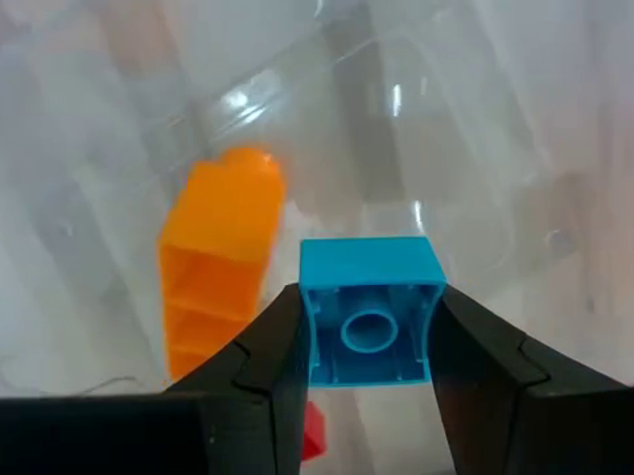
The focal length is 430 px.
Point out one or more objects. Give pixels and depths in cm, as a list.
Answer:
- blue brick [367,329]: 9.9 cm

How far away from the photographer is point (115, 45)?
165mm

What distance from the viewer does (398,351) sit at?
101mm

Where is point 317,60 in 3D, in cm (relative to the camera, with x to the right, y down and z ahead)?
(0.0, -6.9, 16.6)

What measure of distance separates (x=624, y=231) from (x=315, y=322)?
6.60 inches

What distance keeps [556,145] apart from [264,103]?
0.122 m

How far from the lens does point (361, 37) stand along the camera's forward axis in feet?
0.535

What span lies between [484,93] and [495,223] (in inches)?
2.21

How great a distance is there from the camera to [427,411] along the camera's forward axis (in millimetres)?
220

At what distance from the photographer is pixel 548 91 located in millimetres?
168

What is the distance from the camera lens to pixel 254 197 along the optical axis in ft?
0.515

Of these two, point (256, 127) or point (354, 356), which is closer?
point (354, 356)

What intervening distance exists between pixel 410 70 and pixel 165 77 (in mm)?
95

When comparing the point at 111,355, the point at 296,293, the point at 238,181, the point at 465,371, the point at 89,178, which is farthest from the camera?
the point at 111,355

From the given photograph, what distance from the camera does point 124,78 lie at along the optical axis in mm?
169

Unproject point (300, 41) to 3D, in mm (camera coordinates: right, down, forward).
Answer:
(-6, -75, 164)

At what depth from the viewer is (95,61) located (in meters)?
0.167
